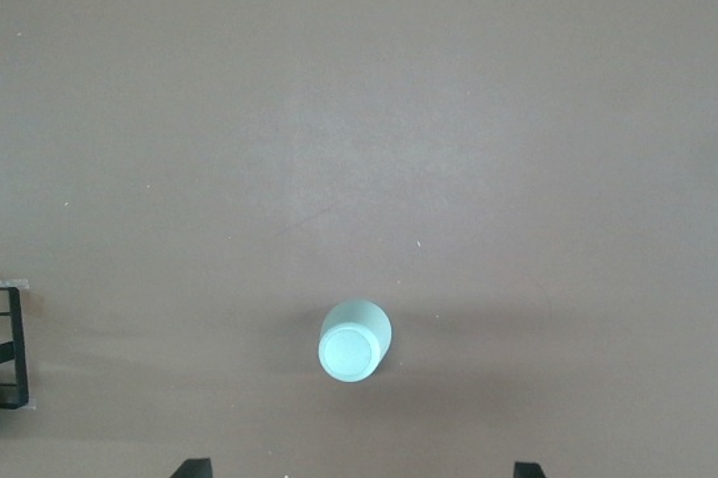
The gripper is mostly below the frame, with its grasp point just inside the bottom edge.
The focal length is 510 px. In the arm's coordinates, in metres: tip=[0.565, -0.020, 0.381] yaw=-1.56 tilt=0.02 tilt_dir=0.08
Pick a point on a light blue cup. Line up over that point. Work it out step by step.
Light blue cup: at (356, 332)
Going straight down, the gripper lands at: (389, 311)
Error right in the picture ≈ -0.028 m
Error up in the picture ≈ -0.007 m
Picture right, in the arm's axes = (cos(yaw), sin(yaw)) = (cos(-1.56), sin(-1.56)) = (0.011, -1.000)
Picture up, in the arm's axes = (-sin(yaw), cos(yaw)) = (1.000, 0.011)
Move = error right × picture right + error up × picture up = -0.028 × (0.011, -1.000) + (-0.007) × (1.000, 0.011) = (-0.007, 0.028) m
Target = tip + move = (0.565, -0.020) + (-0.007, 0.028) = (0.558, 0.008) m
Distance to move = √((-0.007)² + 0.028²) = 0.029 m
Lined up before the move (within 0.02 m)? 0.029 ≥ 0.02, so no
